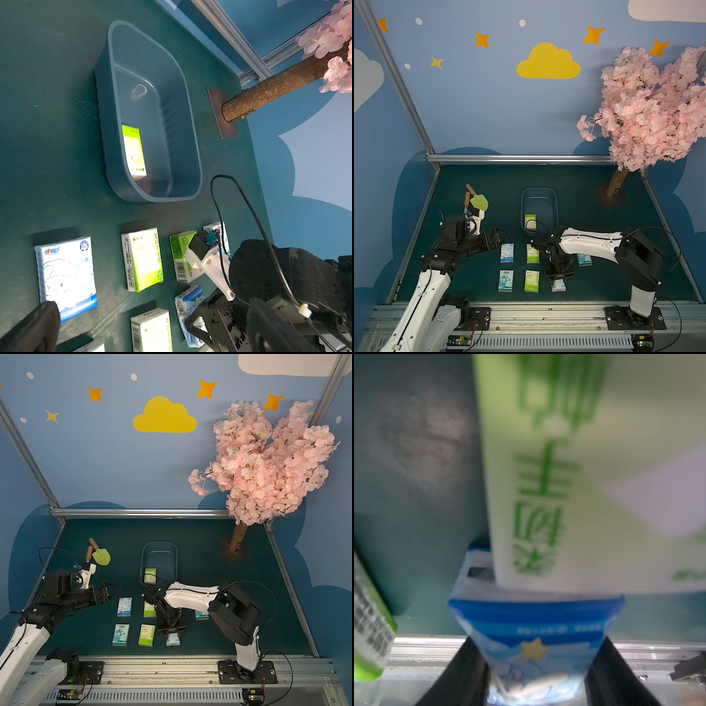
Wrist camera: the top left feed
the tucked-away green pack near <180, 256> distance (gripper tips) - 0.242 metres
